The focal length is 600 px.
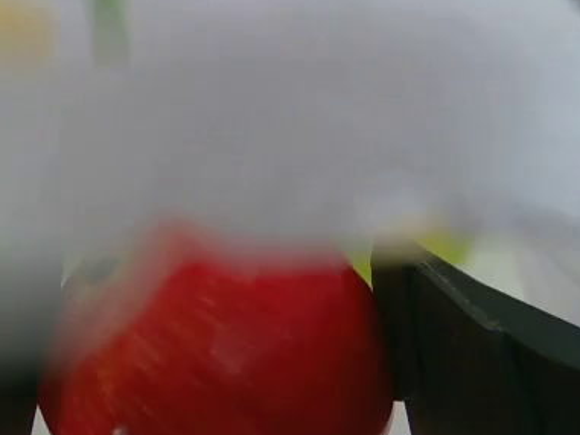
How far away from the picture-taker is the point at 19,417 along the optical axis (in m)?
0.115

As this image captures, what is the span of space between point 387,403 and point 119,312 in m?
0.057

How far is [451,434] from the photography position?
11.0cm

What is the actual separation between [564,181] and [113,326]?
0.194m

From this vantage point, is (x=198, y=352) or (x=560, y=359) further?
(x=198, y=352)

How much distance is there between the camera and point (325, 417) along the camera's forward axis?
0.110 meters

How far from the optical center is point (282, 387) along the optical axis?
4.22 inches

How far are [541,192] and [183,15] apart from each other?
5.94 inches

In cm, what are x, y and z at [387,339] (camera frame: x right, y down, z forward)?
(2.1, 2.6, 13.3)

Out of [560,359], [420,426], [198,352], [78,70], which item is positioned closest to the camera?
[560,359]

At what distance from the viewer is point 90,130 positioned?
0.184m

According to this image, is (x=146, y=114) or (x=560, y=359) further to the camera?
(x=146, y=114)

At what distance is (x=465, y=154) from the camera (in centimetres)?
22.7

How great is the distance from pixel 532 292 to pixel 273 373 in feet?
0.557

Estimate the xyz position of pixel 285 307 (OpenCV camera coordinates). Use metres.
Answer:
(-0.001, 0.017, 0.113)

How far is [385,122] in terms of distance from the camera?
8.41 inches

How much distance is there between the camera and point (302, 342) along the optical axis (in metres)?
0.111

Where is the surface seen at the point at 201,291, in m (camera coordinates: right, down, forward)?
(-0.017, 0.014, 0.111)

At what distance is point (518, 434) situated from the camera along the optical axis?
0.085 m

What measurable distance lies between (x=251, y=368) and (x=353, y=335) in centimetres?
2.3

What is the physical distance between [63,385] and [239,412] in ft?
0.113

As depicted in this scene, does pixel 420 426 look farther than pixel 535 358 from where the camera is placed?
Yes

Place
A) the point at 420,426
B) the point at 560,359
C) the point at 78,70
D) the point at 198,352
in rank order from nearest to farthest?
1. the point at 560,359
2. the point at 198,352
3. the point at 420,426
4. the point at 78,70
